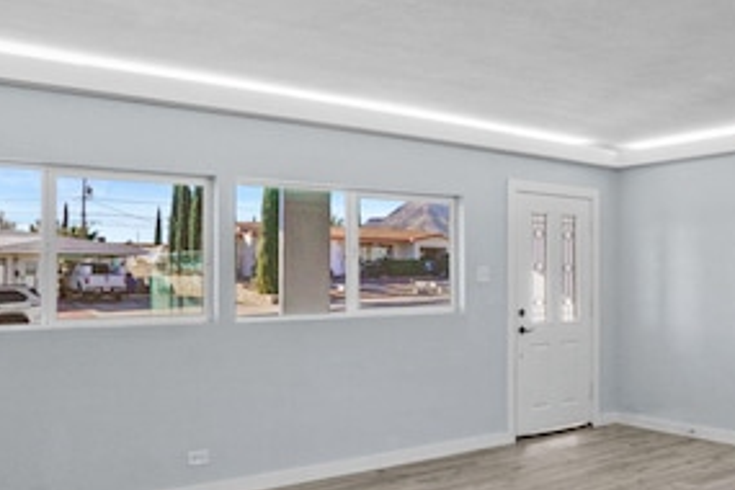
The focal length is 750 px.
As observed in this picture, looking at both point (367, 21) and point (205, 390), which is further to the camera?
point (205, 390)

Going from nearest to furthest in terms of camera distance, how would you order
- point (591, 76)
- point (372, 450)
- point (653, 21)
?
point (653, 21)
point (591, 76)
point (372, 450)

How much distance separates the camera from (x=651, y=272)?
6841 mm

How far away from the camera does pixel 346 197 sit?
572 cm

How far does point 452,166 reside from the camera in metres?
6.11

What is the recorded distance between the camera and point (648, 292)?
685cm

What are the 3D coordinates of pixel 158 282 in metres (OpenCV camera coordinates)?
(-1.28, 0.25, 5.03)

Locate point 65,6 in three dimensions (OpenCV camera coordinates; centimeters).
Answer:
(-131, -105, 371)

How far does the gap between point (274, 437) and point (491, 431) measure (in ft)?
6.41

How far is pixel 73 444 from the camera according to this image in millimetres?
4575

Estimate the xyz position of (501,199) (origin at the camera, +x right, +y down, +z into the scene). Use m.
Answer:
(1.17, -0.38, 6.37)

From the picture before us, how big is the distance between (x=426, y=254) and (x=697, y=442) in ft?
9.41

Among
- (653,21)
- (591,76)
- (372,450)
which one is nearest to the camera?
(653,21)

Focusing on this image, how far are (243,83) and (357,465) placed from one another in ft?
9.01

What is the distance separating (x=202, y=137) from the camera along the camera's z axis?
5.07 m

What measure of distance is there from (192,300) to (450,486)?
6.93ft

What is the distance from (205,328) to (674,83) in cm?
338

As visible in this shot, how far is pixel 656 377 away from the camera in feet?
22.0

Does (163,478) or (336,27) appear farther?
(163,478)

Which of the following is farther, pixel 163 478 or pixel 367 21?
pixel 163 478

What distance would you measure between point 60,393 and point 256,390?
1165mm

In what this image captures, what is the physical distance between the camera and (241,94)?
16.5 feet

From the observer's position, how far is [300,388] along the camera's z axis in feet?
17.4
